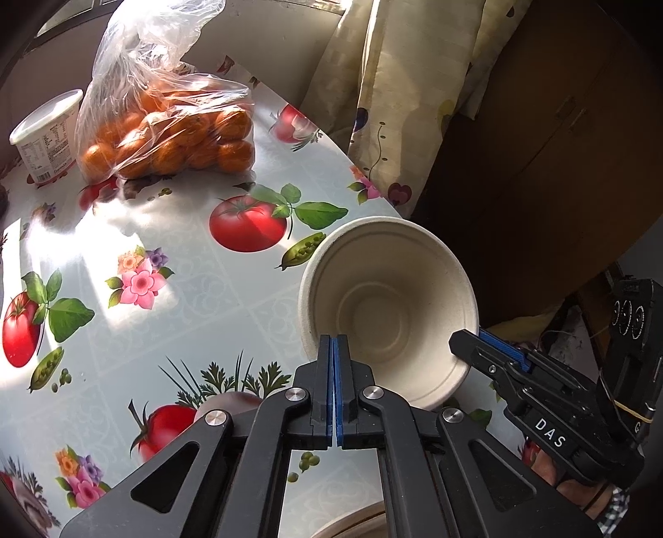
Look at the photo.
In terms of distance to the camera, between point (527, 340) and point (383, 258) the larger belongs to point (527, 340).
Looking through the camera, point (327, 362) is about 9.7 centimeters away.
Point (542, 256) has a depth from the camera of 59.2 centimeters.
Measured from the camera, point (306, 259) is 21.1 centimeters away.
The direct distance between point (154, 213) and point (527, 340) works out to 103.7 centimeters.
